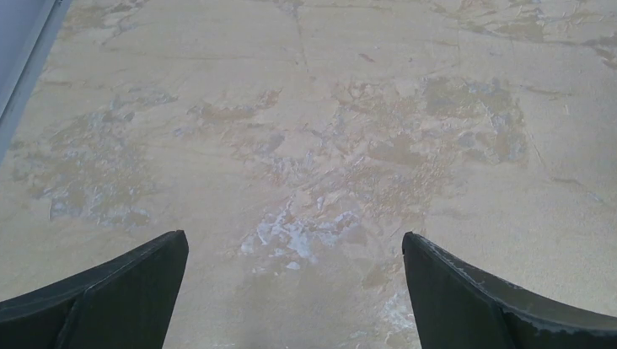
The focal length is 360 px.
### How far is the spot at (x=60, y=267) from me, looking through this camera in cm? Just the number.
23

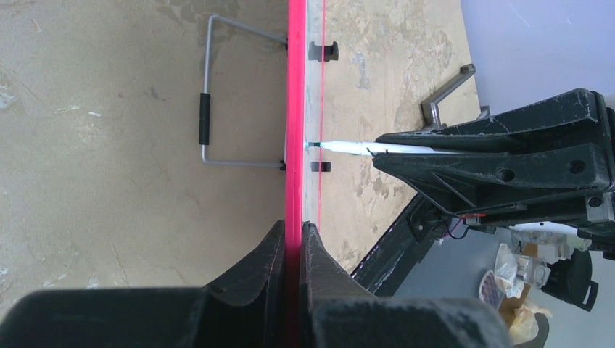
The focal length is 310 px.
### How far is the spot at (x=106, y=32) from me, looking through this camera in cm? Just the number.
27

